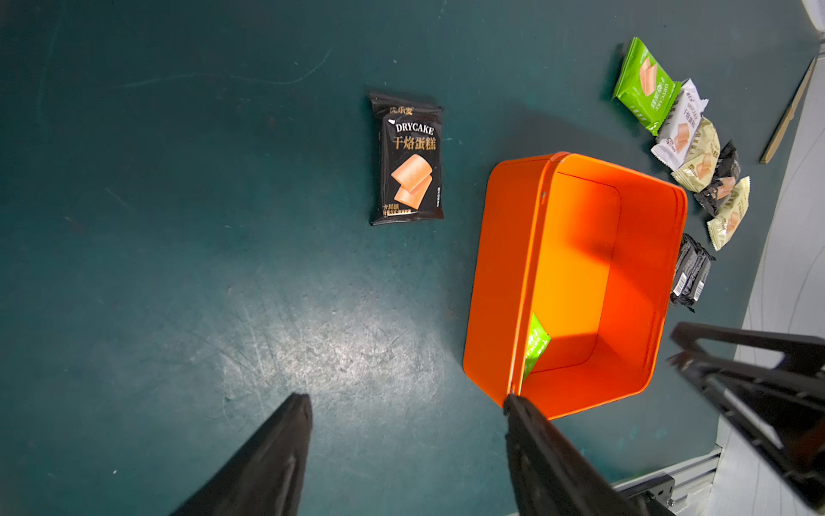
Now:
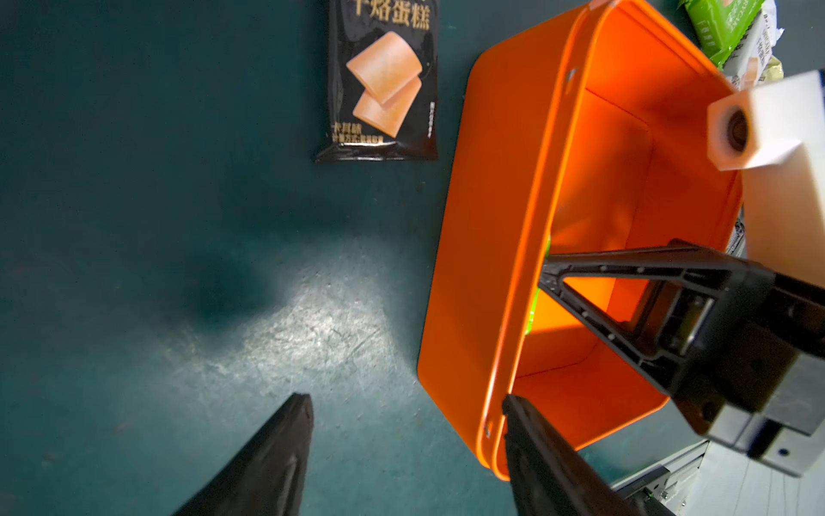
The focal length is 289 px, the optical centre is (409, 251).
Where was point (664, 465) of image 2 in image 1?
[669, 473]
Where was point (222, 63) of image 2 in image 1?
[326, 178]
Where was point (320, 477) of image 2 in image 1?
[369, 435]
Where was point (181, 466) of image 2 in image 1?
hidden
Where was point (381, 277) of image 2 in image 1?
[409, 293]
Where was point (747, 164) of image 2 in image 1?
moved
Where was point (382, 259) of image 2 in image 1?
[410, 282]
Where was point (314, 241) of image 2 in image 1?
[369, 271]
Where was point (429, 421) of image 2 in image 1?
[444, 400]
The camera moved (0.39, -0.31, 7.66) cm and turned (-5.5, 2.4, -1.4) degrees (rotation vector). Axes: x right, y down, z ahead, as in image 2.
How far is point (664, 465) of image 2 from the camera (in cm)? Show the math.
Match in image 1: (669, 473)
Lens distortion: small, but non-square pixels can throw off triangulation
Depth ≈ 42.5 cm
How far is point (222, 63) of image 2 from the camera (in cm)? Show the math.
Match in image 1: (326, 178)
Lens distortion: small, but non-square pixels can throw off triangulation
Depth ≈ 9.4 cm
